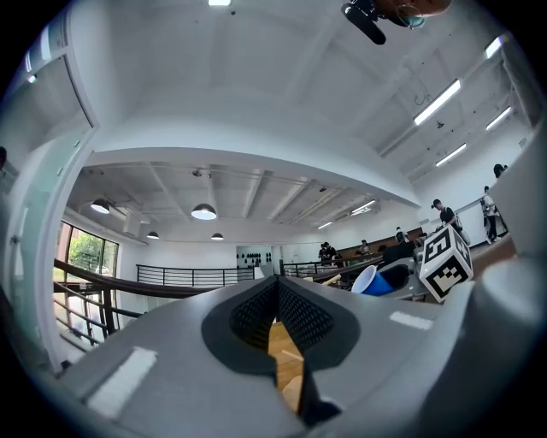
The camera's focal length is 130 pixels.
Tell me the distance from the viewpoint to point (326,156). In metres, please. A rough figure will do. About 1.67 metres.
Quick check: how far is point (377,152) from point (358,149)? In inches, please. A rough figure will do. About 48 inches.
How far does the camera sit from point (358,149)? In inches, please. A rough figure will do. About 90 inches.
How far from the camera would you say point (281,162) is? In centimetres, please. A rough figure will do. About 133 centimetres.
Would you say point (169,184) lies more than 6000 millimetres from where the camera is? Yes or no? No.
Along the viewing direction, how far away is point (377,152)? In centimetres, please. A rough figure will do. About 282 centimetres.
